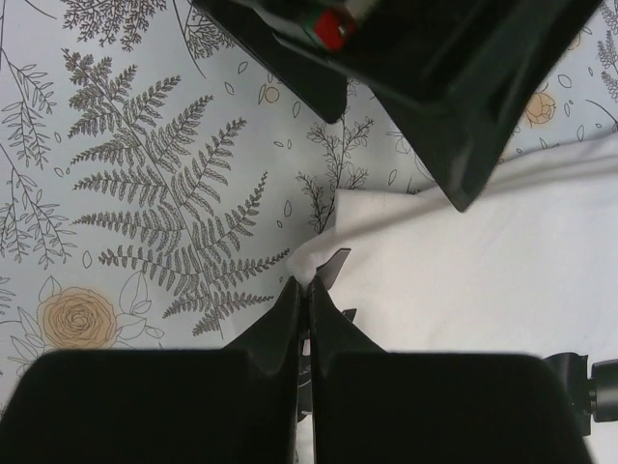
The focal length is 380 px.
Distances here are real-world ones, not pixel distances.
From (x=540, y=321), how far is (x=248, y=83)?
0.681 ft

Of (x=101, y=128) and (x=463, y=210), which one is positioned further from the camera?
(x=101, y=128)

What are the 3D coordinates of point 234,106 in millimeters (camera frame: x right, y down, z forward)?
(-38, -65, 191)

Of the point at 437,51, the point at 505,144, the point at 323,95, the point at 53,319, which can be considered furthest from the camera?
the point at 53,319

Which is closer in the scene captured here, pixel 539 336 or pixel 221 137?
pixel 221 137

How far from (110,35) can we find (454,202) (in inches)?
6.88

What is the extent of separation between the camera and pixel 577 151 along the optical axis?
20.9cm

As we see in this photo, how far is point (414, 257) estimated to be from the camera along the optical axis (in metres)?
0.200

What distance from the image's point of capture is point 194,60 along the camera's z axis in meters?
0.185

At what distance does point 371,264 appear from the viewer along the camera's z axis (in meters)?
0.196

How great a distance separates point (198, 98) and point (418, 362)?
0.186 m

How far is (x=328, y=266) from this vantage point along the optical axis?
7.38 inches

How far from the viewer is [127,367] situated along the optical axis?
1.29 inches

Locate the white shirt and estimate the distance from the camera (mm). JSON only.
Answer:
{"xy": [483, 261], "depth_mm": 208}

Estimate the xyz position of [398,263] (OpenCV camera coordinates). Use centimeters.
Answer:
(4.7, 1.4, 19.9)

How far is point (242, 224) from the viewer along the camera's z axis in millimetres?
203

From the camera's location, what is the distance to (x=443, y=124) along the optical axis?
6.7cm

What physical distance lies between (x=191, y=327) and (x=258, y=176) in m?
0.092
